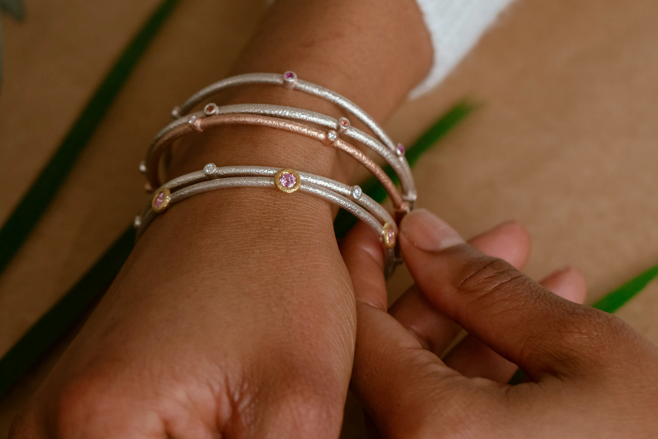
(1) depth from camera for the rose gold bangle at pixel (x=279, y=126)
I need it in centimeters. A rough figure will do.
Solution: 32 cm
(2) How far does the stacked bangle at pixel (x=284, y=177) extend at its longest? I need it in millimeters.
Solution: 65 mm
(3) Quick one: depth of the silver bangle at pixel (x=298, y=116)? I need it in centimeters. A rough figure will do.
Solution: 32 cm
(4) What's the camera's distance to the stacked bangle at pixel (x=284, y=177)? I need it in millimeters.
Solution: 308 mm
